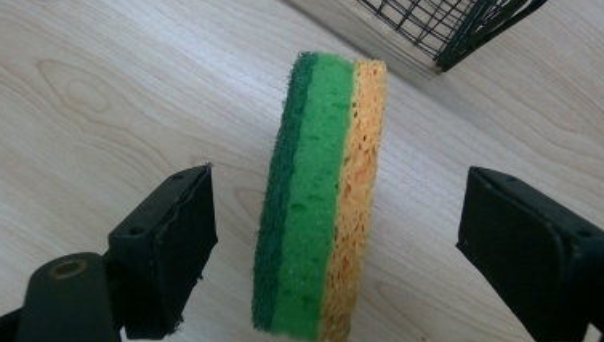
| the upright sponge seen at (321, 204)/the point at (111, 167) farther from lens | The point at (111, 167) |
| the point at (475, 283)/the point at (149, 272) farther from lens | The point at (475, 283) |
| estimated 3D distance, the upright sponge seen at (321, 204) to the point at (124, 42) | 0.166 m |
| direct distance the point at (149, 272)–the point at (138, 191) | 0.134 m |
